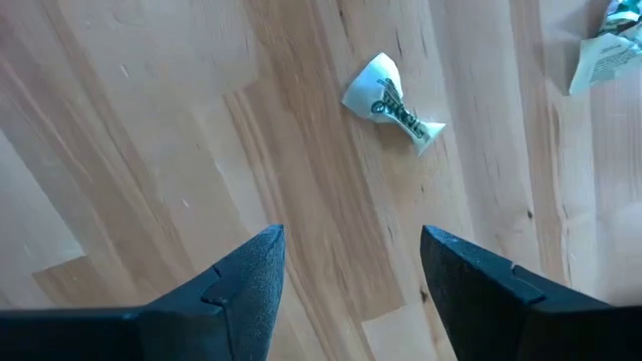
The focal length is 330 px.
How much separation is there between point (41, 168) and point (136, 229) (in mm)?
55

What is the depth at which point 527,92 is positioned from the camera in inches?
7.61

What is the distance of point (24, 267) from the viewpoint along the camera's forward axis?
18.1cm

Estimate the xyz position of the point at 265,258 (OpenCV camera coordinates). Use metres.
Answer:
(-0.015, 0.019, 0.081)

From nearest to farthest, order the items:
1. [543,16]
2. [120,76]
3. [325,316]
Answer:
[120,76], [543,16], [325,316]

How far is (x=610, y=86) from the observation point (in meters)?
0.199

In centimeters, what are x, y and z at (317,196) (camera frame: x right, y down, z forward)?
(-0.5, 0.8, 19.4)

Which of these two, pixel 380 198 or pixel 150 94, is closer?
pixel 150 94

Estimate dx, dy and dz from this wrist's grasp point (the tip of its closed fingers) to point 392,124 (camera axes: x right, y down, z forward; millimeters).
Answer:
(28, -51, 78)

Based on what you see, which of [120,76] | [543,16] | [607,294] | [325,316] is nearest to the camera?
[120,76]

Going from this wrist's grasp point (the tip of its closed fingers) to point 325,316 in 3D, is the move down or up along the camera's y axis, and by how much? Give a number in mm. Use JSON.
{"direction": "down", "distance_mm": 72}

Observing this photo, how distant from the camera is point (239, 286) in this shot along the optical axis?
0.066 metres

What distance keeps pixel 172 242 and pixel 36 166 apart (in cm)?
7.7

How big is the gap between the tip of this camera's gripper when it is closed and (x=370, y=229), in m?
0.099

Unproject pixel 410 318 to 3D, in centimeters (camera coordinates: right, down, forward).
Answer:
(6.1, 9.7, 23.2)

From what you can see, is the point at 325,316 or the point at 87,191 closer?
the point at 87,191

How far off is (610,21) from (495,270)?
0.194 m

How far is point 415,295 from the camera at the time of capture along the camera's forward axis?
0.226 m

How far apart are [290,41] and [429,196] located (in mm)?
122

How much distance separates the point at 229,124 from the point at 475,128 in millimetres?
143

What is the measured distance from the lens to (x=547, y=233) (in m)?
0.227

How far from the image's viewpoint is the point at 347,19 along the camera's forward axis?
0.548ft

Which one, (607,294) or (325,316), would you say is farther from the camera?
(607,294)

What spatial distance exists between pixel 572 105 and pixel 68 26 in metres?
0.278

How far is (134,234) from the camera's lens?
0.605 ft

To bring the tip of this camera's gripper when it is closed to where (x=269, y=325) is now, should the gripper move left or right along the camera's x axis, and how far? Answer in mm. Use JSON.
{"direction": "left", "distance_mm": 26}

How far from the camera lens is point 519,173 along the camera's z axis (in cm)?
20.9
